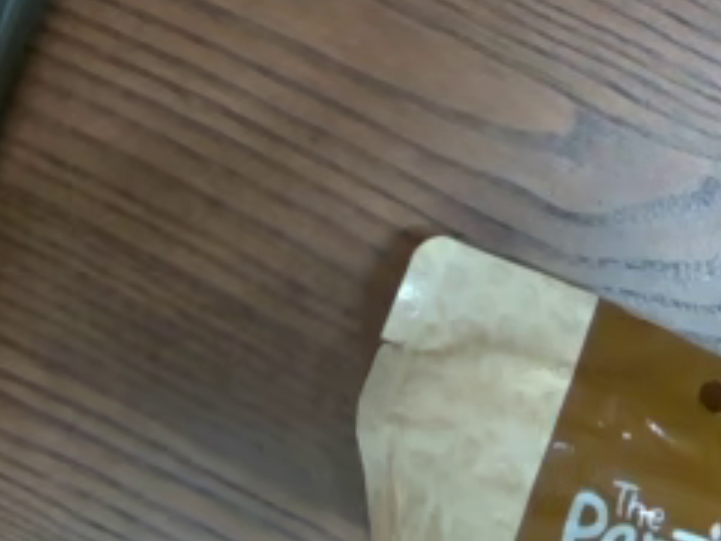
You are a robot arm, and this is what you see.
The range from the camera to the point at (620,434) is 21.3 cm.
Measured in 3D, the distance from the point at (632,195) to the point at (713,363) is 4.6 cm.
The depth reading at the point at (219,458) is 25.7 cm.
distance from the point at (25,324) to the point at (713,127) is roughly 18.4 cm
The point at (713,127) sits 24.2 cm from the camera.
